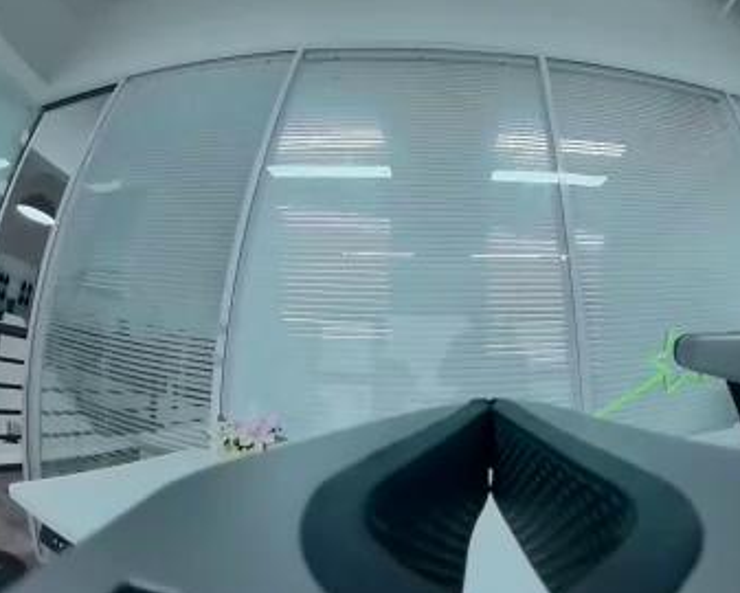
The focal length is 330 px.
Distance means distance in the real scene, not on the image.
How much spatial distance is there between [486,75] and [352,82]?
0.548 meters

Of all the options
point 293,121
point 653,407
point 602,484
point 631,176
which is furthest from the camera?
point 293,121

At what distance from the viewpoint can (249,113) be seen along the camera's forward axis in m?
1.252

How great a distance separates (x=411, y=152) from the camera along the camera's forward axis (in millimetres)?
1078

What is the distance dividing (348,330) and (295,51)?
119.8 centimetres

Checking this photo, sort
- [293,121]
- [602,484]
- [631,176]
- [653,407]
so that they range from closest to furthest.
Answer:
1. [602,484]
2. [653,407]
3. [631,176]
4. [293,121]

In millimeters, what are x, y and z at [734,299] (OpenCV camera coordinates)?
(1224, 79, 705)

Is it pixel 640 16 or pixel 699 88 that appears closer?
pixel 699 88

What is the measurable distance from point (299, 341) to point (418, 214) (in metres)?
0.534

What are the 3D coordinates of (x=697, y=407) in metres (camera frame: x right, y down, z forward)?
(0.971, 0.415, 0.708)

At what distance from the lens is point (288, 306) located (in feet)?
3.532

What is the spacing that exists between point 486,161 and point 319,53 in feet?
2.922

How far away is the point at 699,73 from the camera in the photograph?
0.828 meters

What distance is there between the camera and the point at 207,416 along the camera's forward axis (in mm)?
1066

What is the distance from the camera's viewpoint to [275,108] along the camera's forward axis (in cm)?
122.8

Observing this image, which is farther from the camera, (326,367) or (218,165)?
(218,165)

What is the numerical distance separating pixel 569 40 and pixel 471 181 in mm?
909

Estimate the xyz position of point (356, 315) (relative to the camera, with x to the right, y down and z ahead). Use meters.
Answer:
(-0.040, 0.056, 1.025)

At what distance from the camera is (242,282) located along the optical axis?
1.124m

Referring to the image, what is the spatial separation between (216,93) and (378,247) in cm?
104.9

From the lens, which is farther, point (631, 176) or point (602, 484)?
point (631, 176)

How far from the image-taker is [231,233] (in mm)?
1159

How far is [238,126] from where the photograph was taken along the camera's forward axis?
124.8 centimetres
